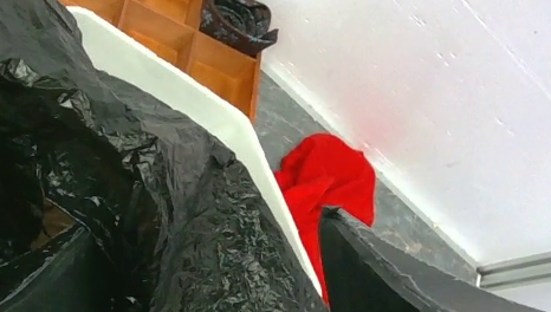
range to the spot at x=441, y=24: 59.3 cm
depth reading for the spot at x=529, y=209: 72.9 cm
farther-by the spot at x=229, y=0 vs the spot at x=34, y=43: 47.4 cm
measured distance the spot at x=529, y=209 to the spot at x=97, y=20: 67.9 cm
